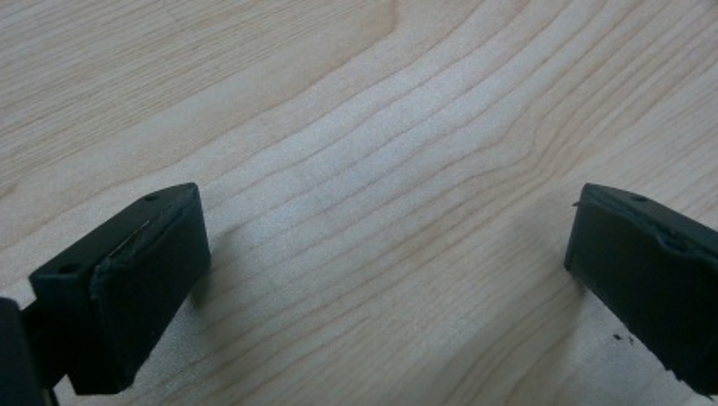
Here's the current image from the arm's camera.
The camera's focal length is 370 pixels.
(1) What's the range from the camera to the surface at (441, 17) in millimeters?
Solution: 129mm or so.
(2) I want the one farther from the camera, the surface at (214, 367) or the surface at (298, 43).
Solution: Looks like the surface at (298, 43).
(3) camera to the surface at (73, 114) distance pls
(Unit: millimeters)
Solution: That's 113mm.
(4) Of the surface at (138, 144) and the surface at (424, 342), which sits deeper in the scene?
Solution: I think the surface at (138, 144).
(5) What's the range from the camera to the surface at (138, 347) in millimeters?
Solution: 61mm or so.
